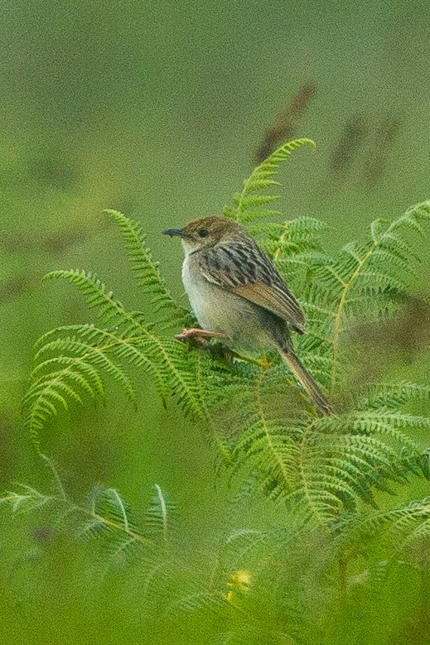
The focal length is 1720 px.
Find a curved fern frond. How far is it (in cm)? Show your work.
Location: (109, 362)
Edges: (32, 377), (195, 363)
Size in the image = √((195 − 32)² + (377 − 363)²) = 164 px
Real size ≈ 6.9 cm
Distance from the camera = focal length × real size ÷ size in the image = 1720 × 6.9 ÷ 164 = 72.4 cm
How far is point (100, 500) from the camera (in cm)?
70.2
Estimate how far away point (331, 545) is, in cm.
65.9
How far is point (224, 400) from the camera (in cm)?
73.7
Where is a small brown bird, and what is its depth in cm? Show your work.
Location: (240, 294)
Edges: (188, 224), (329, 412)
Size in the image = √((329 − 188)² + (412 − 224)²) = 235 px
Real size ≈ 12.0 cm
Distance from the camera = focal length × real size ÷ size in the image = 1720 × 12.0 ÷ 235 = 87.8 cm
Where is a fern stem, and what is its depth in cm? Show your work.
Location: (345, 296)
Edges: (332, 391), (395, 220)
Size in the image = √((395 − 332)² + (391 − 220)²) = 182 px
Real size ≈ 8.2 cm
Distance from the camera = focal length × real size ÷ size in the image = 1720 × 8.2 ÷ 182 = 77.5 cm
